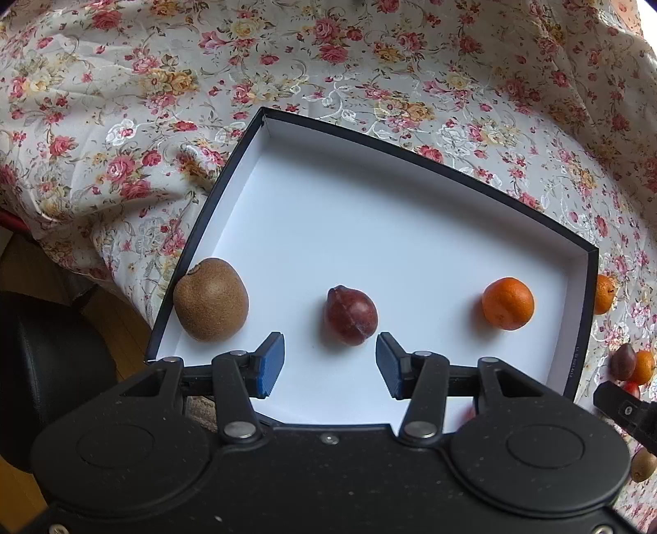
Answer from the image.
**Question:** If paper is unrolled rightward across the image from beyond both, which of the mandarin at (508, 303) or the dark plum vanishes under it first?
**Answer:** the dark plum

**Question:** If the camera pans steadily, which direction, right or left, makes the brown kiwi drop out of view soonest?
**Answer:** right

**Question:** Imagine looking back at the camera from the far side of the scene. Would the mandarin at (508, 303) be on your right or left compared to the dark plum?
**Answer:** left

**Question:** Suppose the photo fades out column by column, beginning on the right. Is the brown kiwi gone before the middle of the picture?
**Answer:** no

